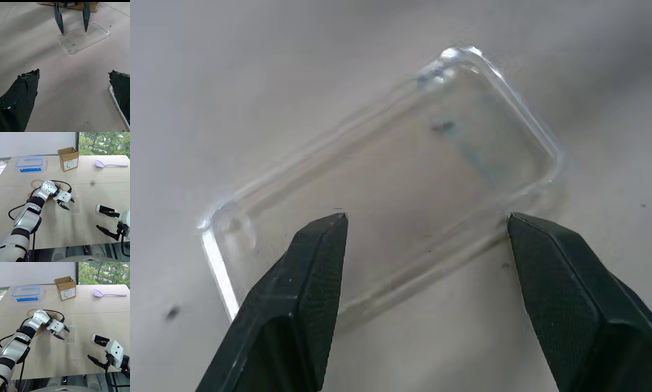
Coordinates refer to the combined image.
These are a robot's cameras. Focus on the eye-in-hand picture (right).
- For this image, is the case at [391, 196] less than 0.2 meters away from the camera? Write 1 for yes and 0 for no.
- 1
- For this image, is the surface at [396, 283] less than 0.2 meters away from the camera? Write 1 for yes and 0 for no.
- 1
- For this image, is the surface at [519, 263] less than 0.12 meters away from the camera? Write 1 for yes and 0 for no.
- 1
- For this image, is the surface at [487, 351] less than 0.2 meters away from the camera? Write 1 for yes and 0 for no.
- 1
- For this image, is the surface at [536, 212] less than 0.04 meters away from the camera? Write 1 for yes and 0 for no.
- 0
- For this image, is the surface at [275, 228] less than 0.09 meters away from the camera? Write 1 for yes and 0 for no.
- 0
